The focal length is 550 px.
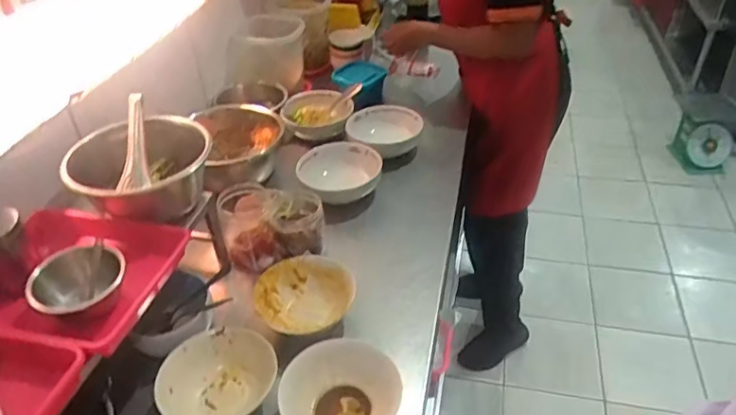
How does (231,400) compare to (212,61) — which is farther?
(212,61)

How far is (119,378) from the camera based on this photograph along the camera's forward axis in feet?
2.455

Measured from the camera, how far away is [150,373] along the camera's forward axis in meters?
0.799

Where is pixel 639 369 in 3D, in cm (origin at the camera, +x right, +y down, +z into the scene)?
(88.6, 52.8, 179.9)

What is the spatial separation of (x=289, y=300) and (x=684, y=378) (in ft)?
4.879

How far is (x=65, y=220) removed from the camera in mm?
817

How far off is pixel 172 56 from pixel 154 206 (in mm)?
661

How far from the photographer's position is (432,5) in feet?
6.009

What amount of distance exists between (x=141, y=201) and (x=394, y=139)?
0.646m

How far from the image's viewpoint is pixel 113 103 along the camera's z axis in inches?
35.24

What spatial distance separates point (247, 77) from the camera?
1348 mm

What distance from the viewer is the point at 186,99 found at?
4.628 ft

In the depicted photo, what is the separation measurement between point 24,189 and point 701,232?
2433 millimetres

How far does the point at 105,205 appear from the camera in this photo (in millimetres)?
809

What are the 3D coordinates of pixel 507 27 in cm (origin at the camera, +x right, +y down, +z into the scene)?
(31.5, -40.6, 124.5)

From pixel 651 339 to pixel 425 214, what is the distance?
1124 millimetres

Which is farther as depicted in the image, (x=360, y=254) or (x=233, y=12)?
(x=233, y=12)

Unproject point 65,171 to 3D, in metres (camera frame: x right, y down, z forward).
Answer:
(-0.437, -0.051, 0.798)

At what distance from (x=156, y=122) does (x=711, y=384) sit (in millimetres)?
1944

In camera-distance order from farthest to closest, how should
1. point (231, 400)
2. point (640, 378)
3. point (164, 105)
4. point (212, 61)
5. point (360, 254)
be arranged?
point (640, 378)
point (164, 105)
point (212, 61)
point (360, 254)
point (231, 400)

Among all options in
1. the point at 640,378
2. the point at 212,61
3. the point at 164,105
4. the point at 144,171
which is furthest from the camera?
the point at 640,378

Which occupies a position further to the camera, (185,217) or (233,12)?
(233,12)

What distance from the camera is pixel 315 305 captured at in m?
0.898
